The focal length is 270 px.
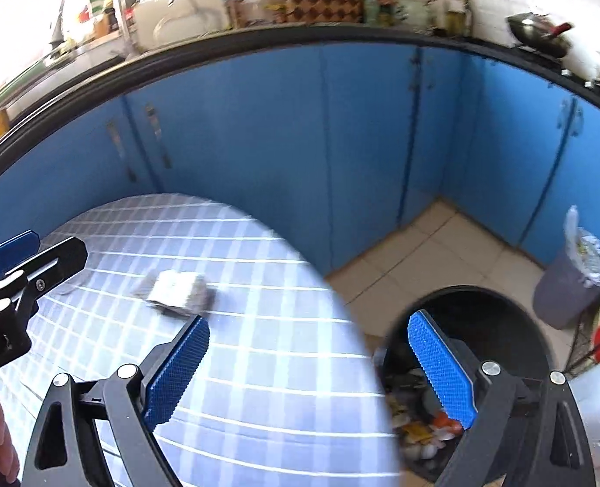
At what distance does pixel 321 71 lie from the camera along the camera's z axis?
46.2cm

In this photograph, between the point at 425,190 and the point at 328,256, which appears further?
the point at 425,190

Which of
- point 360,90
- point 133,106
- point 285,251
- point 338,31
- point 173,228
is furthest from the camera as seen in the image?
point 360,90

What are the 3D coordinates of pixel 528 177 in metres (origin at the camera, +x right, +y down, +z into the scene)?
(0.871, -0.252, 0.727)

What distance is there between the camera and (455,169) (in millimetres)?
1028

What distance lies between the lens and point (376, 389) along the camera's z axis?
0.143 metres

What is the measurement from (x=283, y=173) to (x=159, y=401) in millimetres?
533

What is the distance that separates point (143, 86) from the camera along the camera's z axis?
299mm

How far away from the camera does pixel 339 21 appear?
29.59 inches

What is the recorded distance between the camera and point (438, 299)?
262mm

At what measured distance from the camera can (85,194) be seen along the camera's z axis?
324mm

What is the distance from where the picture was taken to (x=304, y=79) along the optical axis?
451 mm

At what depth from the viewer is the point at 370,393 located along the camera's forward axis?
141mm

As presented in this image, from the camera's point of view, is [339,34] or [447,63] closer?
[339,34]

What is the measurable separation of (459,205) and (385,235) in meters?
0.451

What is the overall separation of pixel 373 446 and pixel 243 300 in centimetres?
13.8

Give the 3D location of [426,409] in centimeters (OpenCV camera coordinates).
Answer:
(20.0, 26.8, 33.4)

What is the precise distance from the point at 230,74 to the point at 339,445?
1.592 ft

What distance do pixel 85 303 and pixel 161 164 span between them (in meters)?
0.266

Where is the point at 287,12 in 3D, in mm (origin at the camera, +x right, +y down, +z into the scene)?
(-52, -794, 669)

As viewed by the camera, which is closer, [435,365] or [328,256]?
[435,365]

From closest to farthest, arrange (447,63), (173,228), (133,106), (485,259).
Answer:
1. (173,228)
2. (133,106)
3. (447,63)
4. (485,259)

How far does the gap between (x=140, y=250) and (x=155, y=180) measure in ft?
0.654
